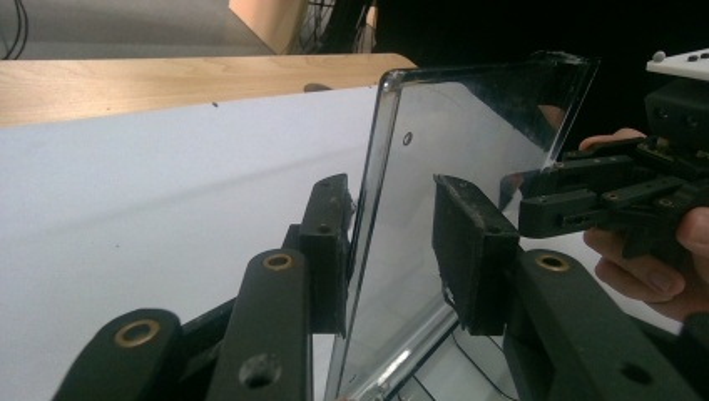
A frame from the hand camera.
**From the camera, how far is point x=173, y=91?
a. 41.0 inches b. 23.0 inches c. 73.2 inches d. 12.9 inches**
d

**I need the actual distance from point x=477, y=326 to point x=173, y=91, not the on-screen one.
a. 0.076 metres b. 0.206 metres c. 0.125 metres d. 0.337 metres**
d

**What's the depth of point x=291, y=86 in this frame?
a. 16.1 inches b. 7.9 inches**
a

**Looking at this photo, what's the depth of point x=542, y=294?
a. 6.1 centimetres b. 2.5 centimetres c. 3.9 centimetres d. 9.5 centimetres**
a

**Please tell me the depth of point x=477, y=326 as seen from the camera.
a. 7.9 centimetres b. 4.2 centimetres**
a

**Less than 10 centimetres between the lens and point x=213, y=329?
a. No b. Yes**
b

